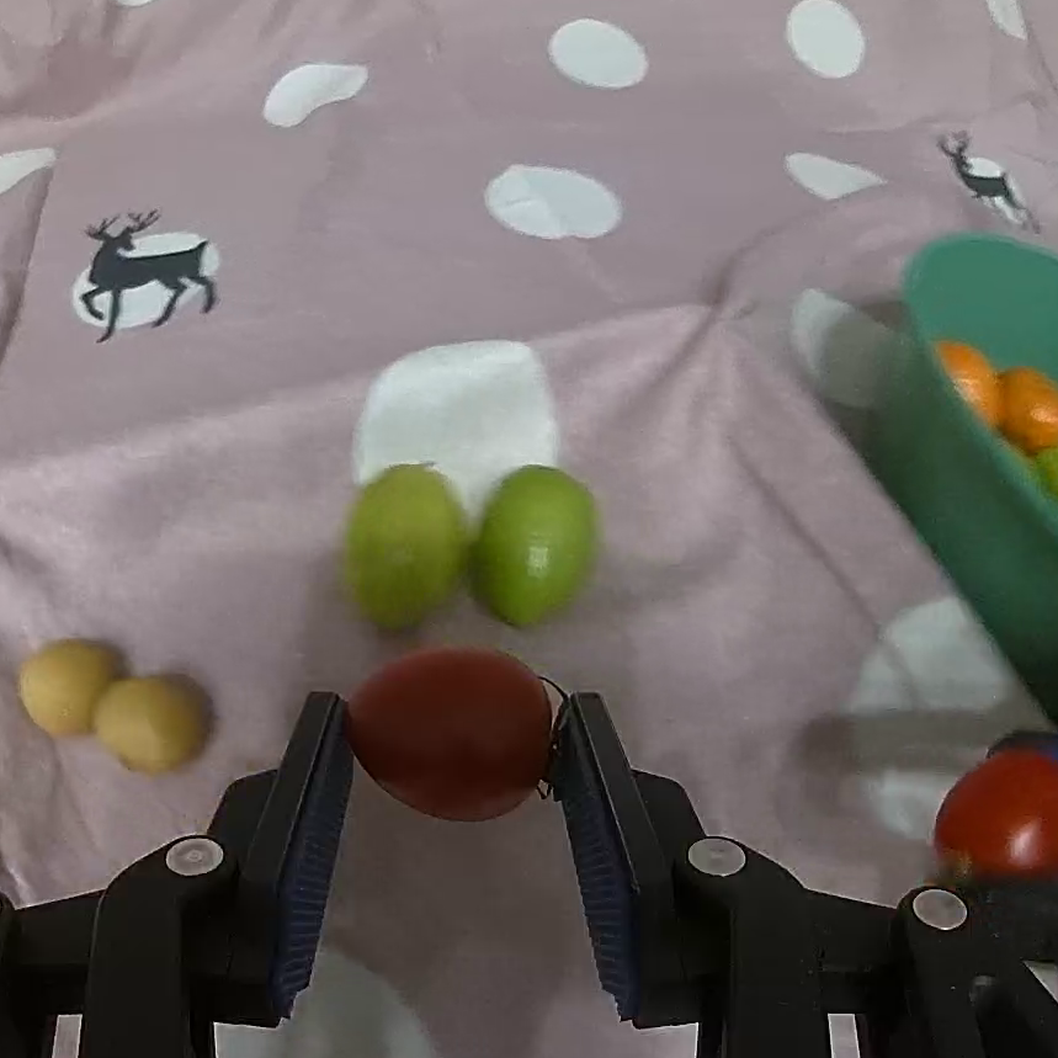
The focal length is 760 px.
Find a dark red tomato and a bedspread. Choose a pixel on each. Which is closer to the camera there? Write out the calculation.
Dark red tomato: pixel (448, 733), depth ≈ 10.5 cm
Bedspread: pixel (243, 47), depth ≈ 41.6 cm
Comparison: 10.5 < 41.6
Closer to the camera: dark red tomato
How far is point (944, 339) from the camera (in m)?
0.259
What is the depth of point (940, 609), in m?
0.187
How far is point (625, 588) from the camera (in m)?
0.224
